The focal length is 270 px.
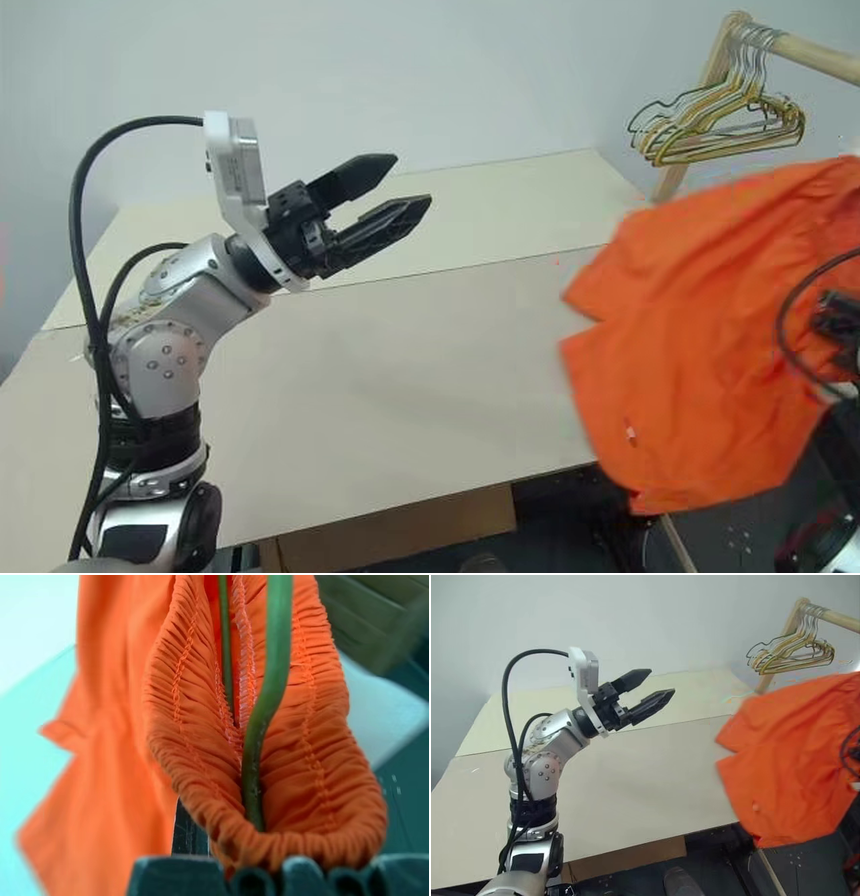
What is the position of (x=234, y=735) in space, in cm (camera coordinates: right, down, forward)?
(1.0, 0.0, 11.2)

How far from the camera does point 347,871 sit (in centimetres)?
6.0

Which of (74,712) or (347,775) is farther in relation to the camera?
(74,712)

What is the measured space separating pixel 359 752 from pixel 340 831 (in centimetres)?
3.6

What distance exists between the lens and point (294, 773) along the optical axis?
0.347 ft

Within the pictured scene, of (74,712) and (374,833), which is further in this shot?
(74,712)

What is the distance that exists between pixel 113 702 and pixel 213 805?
0.760ft

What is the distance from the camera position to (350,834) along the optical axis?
8.5 centimetres

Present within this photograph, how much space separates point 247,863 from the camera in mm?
80

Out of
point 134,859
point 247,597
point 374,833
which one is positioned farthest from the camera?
point 134,859

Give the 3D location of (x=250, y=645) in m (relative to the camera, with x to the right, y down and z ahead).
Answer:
(0.019, -0.043, 0.126)

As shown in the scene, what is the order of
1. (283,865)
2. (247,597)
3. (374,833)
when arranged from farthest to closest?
1. (247,597)
2. (374,833)
3. (283,865)

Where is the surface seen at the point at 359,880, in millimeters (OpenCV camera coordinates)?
(33, 32, 58)

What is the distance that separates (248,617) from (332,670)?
0.154 ft

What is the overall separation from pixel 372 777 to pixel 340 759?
13mm

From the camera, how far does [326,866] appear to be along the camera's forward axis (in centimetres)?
7.7

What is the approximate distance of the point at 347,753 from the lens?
0.106m

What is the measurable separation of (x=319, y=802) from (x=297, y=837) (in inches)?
0.98

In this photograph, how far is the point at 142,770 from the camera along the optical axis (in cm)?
27.6

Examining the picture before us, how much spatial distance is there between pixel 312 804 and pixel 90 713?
271 millimetres

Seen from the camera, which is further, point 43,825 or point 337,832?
point 43,825

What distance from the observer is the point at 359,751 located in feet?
0.352

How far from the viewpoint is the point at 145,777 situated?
0.274 meters
